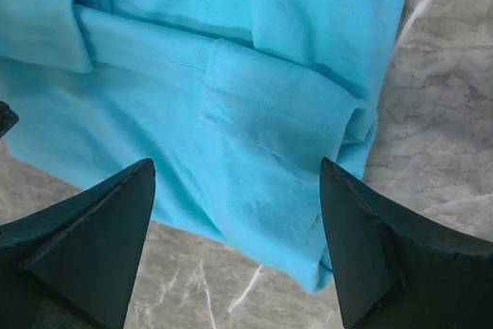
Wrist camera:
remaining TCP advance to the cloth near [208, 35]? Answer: 7.3 cm ahead.
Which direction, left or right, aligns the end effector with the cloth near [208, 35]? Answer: For the cloth near [208, 35], it's left.
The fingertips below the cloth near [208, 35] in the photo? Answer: Yes.
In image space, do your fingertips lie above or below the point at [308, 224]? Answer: The fingertips appear above the point at [308, 224] in the camera image.
